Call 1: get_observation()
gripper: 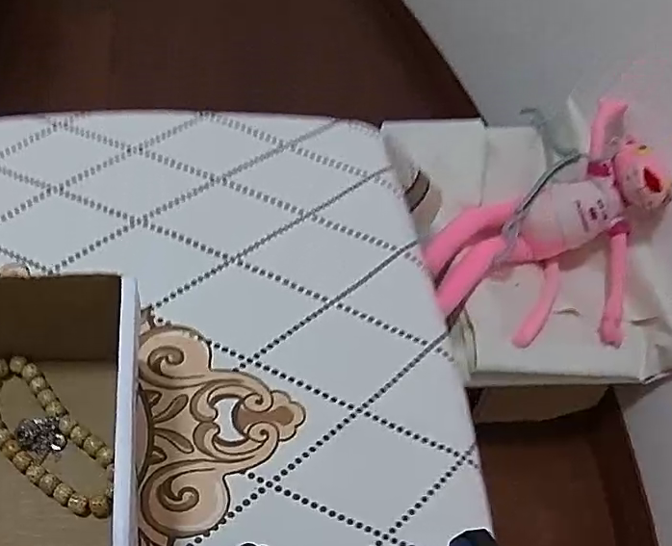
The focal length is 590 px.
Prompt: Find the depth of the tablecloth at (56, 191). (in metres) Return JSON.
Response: {"estimate_m": 0.343}

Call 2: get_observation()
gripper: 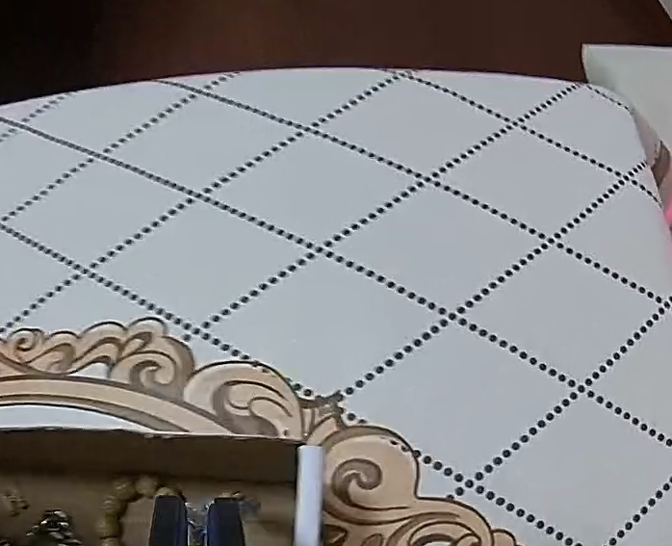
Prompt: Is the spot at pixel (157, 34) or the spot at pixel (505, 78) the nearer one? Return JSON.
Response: {"estimate": "spot at pixel (505, 78)"}

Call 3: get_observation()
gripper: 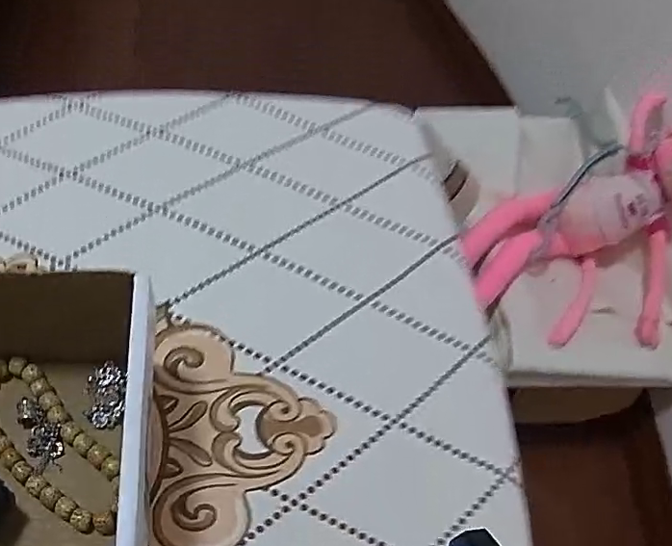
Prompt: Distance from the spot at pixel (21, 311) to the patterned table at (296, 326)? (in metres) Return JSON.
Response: {"estimate_m": 0.132}

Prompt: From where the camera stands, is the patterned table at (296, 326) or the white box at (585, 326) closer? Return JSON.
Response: {"estimate": "patterned table"}

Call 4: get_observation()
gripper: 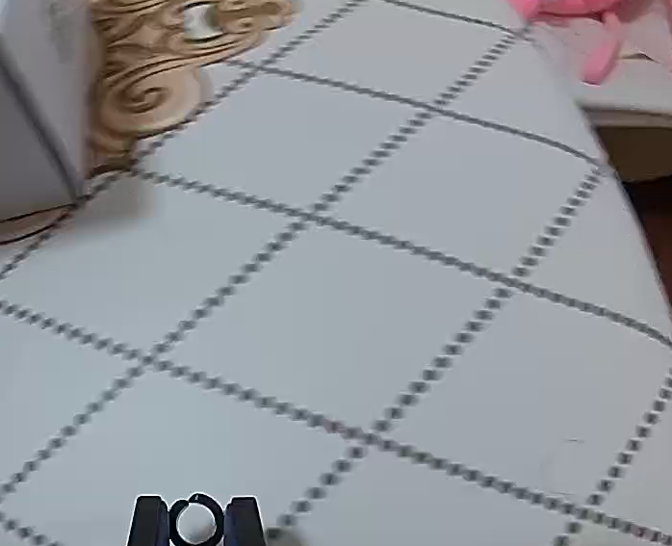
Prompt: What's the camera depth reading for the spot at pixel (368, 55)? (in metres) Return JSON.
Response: {"estimate_m": 0.209}

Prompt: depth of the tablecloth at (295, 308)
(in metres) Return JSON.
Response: {"estimate_m": 0.161}

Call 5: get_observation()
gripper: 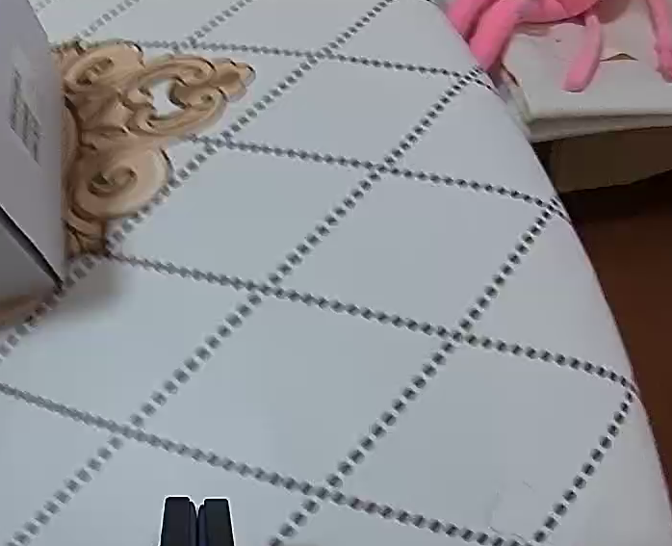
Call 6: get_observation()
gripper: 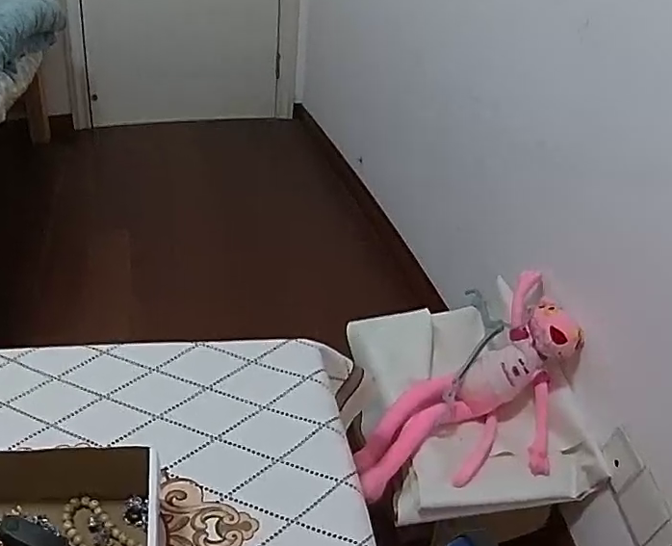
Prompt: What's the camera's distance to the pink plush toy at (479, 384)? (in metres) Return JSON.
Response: {"estimate_m": 0.937}

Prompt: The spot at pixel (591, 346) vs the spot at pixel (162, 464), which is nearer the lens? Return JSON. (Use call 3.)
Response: {"estimate": "spot at pixel (162, 464)"}

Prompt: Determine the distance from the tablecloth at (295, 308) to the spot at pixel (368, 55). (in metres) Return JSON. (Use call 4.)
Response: {"estimate_m": 0.104}

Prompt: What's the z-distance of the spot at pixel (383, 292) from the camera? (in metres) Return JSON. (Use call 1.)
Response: {"estimate_m": 0.351}

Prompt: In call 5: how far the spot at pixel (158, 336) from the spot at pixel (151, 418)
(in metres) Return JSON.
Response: {"estimate_m": 0.027}

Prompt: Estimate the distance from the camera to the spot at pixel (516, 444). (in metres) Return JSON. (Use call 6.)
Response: {"estimate_m": 0.908}

